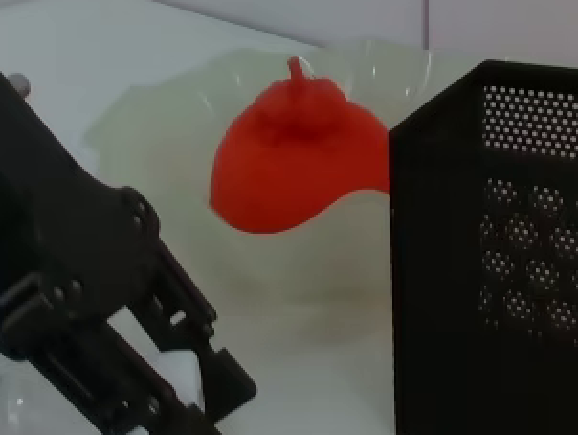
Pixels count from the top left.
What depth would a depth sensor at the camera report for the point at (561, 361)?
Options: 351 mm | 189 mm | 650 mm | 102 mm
351 mm
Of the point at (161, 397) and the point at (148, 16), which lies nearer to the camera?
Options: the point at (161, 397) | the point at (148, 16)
the point at (161, 397)
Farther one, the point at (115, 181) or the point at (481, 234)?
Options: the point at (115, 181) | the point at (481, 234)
the point at (115, 181)
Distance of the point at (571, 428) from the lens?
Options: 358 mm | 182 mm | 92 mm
358 mm
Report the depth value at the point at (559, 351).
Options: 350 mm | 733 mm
350 mm
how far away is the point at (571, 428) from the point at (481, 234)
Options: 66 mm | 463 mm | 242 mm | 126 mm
66 mm
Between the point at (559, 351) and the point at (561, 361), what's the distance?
3 mm
